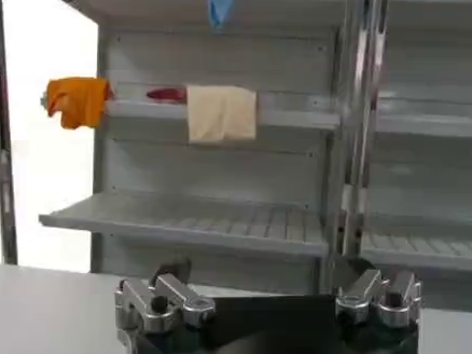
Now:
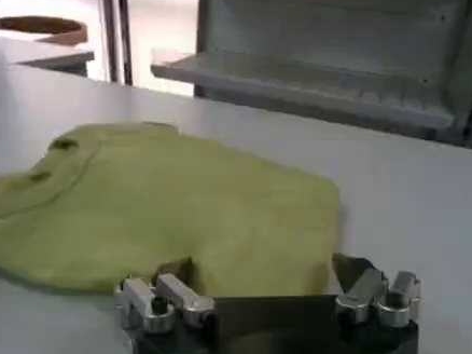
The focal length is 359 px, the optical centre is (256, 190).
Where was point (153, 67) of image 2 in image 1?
[42, 217]
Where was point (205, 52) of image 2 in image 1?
[102, 192]
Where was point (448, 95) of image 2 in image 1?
[325, 221]
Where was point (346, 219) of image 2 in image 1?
out of view
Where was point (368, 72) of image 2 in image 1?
[258, 202]
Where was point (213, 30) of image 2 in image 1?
[110, 172]
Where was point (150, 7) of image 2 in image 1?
[47, 148]
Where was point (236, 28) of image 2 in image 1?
[133, 169]
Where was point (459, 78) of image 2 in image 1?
[330, 208]
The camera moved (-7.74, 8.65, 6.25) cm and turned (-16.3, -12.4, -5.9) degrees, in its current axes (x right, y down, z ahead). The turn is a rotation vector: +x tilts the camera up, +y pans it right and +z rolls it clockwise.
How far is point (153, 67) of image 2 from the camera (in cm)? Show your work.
Match in image 1: (42, 217)
Lens distortion: small
Without the rotation = (42, 217) rotated by (16.3, 12.4, 5.9) degrees = (136, 99)
Parallax in y = 99 - 67 = 32 px
Pixels from centre = 99 - 190 = -91 px
Depth = (focal length * move down - pixels from centre * move ahead) / parallax = (359 * 8.65 - (-91) * 6.25) / 32 = (3105.35 - (-568.75)) / 32 = 3674.1 / 32 = 114.8 cm
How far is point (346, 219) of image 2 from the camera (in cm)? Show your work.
Match in image 1: out of view, so can't triangulate
Depth: about 31.5 cm
